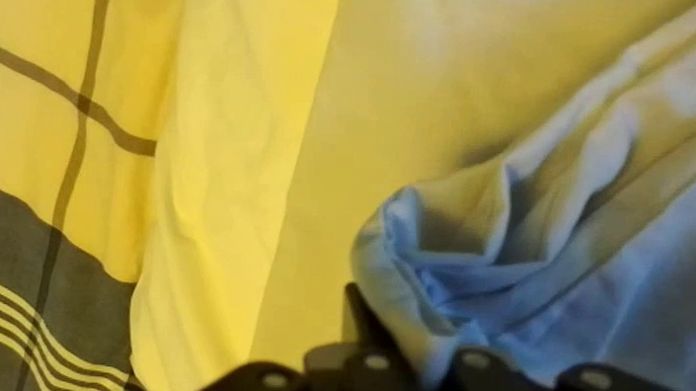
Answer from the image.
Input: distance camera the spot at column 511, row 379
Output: 0.126m
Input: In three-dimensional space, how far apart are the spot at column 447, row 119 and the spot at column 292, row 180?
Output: 0.058m
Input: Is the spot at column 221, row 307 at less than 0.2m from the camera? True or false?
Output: false
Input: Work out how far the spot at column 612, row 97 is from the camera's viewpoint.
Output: 0.191m
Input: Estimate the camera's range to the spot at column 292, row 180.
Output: 0.250m
